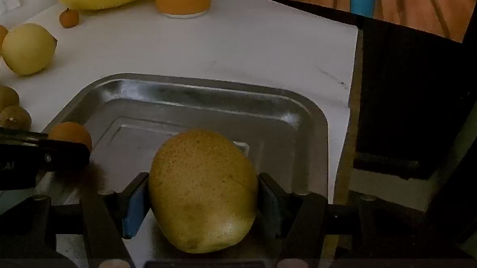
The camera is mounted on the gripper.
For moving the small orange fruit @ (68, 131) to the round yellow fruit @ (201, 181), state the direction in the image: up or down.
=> down
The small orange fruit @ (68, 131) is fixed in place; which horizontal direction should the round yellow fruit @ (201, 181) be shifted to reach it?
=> left
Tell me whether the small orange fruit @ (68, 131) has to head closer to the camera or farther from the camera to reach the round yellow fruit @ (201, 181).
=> closer
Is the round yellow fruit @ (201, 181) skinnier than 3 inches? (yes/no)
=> yes
